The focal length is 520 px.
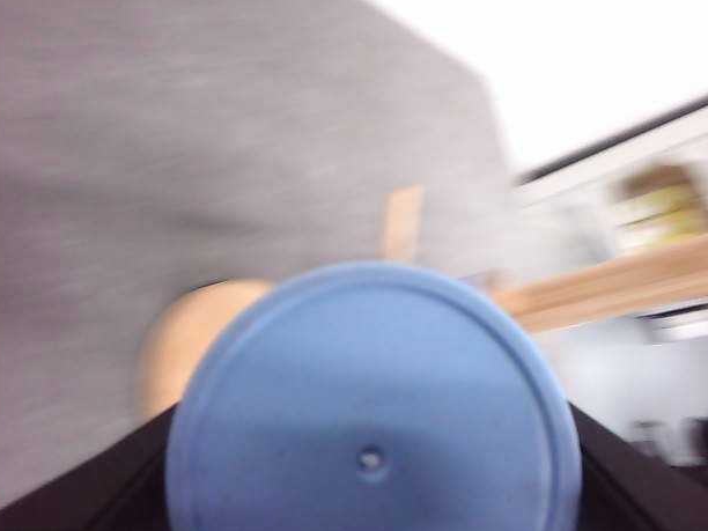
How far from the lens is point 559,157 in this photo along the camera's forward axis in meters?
1.57

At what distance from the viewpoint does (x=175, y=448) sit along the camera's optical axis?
76mm

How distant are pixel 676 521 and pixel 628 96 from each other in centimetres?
141.9

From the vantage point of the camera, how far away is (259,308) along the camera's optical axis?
3.05 inches

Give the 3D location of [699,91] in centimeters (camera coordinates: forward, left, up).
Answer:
(132.5, -88.5, 44.5)

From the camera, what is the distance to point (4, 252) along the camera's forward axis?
30.8 centimetres

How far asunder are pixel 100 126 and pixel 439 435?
1.240 ft

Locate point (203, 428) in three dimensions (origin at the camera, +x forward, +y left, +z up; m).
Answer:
(0.075, 0.021, -0.023)

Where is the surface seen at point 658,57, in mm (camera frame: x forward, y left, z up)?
(1117, -656, 449)

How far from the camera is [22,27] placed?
1.170 feet

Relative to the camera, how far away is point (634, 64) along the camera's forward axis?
3.688 feet

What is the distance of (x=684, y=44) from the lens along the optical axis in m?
1.08

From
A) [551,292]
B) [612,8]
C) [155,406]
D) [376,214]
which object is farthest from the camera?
[612,8]

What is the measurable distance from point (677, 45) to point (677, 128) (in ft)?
1.36

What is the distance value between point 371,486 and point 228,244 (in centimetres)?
37.5

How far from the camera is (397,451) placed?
2.91 inches

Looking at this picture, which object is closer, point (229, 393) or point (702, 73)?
point (229, 393)

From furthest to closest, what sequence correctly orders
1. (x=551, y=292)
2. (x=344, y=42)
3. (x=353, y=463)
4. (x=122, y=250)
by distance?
(x=344, y=42) > (x=122, y=250) > (x=551, y=292) > (x=353, y=463)

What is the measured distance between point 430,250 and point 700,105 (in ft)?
3.88

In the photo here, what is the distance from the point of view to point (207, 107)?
1.505 ft

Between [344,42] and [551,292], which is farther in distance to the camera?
[344,42]

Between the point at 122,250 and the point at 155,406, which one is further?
the point at 122,250

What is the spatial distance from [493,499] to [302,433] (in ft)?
0.09
